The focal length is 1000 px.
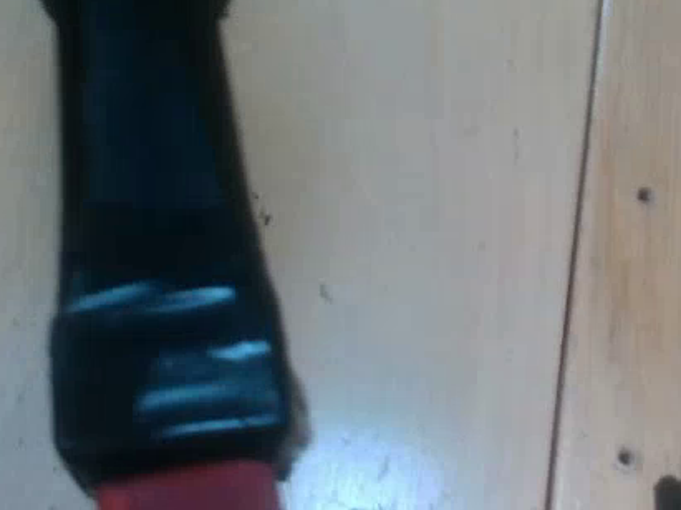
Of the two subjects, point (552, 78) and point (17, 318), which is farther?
point (552, 78)

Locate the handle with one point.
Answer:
(149, 189)

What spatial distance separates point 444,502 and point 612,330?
0.062 m

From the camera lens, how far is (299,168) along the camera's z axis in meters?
0.272

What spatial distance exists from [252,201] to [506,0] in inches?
3.68

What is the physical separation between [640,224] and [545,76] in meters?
0.049

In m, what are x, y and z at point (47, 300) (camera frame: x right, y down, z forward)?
(-0.075, 0.012, 0.255)

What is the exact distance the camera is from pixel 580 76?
286 mm

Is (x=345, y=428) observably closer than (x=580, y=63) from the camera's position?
Yes

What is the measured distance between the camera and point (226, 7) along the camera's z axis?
289mm

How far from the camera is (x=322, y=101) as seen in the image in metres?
0.280

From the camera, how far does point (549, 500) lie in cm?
24.4

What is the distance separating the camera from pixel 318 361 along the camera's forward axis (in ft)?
0.831

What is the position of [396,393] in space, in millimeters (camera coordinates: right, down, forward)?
(14, 35, 251)

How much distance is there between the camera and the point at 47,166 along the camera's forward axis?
0.269 metres

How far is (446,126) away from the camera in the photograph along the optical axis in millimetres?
279

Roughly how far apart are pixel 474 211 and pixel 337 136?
4.2cm

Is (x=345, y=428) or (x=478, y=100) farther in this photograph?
(x=478, y=100)
